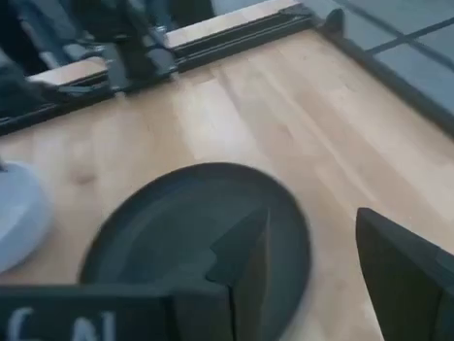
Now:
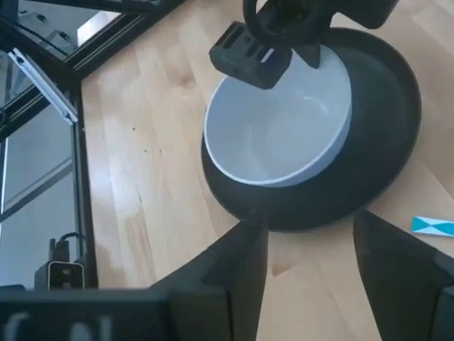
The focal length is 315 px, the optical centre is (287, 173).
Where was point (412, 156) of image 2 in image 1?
[301, 306]
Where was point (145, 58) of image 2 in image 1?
[45, 147]
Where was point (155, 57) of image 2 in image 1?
[58, 149]
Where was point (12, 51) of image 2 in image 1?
out of view
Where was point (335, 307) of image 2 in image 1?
out of view
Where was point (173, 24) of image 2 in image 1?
[89, 119]
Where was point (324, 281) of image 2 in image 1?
out of view
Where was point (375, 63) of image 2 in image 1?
[278, 206]
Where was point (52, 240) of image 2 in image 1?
out of view
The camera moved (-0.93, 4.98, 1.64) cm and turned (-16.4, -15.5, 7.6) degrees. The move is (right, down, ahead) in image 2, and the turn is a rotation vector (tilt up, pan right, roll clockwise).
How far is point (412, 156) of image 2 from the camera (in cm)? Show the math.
Same point in image 1: (301, 306)
Lens distortion: small
Without the rotation = (301, 306) rotated by (16.4, 15.5, -7.6) degrees = (397, 204)
Disparity in y = 204 - 156 = 48 px
Pixels from centre = 204 - 173 = 31 px
Depth = (focal length * move down - pixels from centre * move ahead) / disparity = (315 * 4.98 - 31 * 1.64) / 48 = (1568.7 - 50.84) / 48 = 1517.86 / 48 = 31.6 cm
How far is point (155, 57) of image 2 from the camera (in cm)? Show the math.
Same point in image 1: (58, 149)
Lens distortion: small
Without the rotation = (58, 149) rotated by (16.4, 15.5, -7.6) degrees = (155, 87)
Disparity in y = 87 - 57 = 30 px
Pixels from centre = 87 - 173 = -86 px
Depth = (focal length * move down - pixels from centre * move ahead) / disparity = (315 * 4.98 - (-86) * 1.64) / 30 = (1568.7 - (-141.04)) / 30 = 1709.74 / 30 = 57.0 cm
